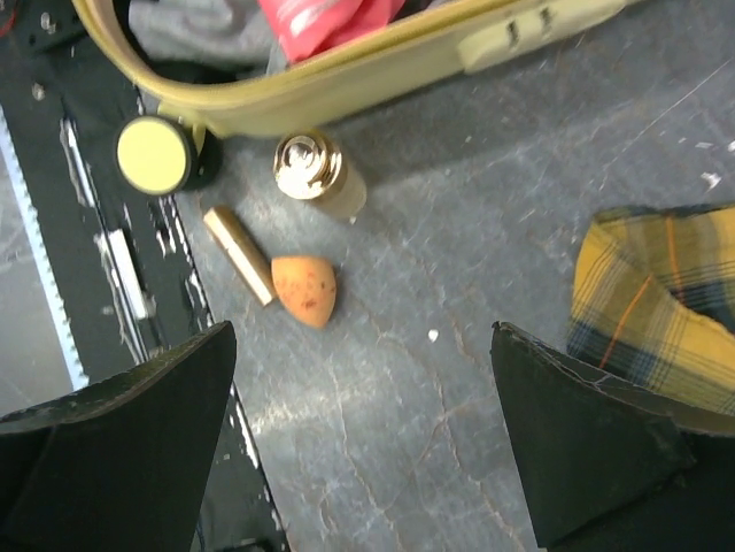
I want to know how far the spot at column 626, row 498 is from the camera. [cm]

Estimated at 7.2 cm.

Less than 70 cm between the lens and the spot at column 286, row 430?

Yes

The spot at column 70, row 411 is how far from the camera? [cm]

Its depth is about 7.7 cm.

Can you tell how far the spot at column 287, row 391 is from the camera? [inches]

Maybe 12.8 in.

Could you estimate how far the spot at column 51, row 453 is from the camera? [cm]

The depth is 6.2 cm.

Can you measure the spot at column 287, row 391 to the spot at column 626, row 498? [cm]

Around 27.5 cm.

